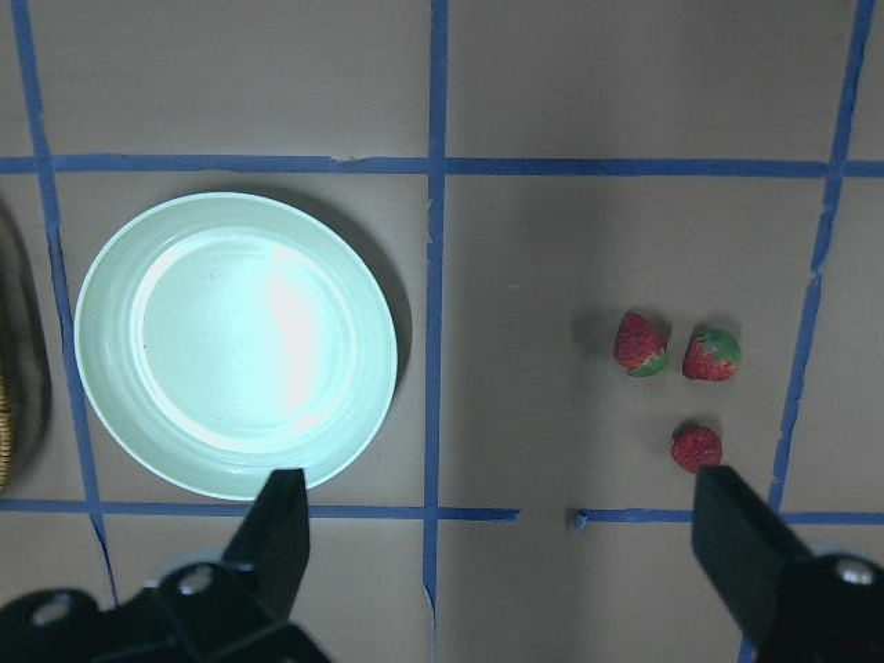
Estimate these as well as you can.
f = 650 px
does the gripper's pointing line pass within 2 inches of the strawberry located at (640, 346)
(Y/N)

N

how far is the hand from the plate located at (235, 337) at the finger tips
Report lengths in inches. Number only.

11.7

Would the strawberry located at (640, 346) remain out ahead of the end effector after it moves 5 inches forward? (Y/N)

Y

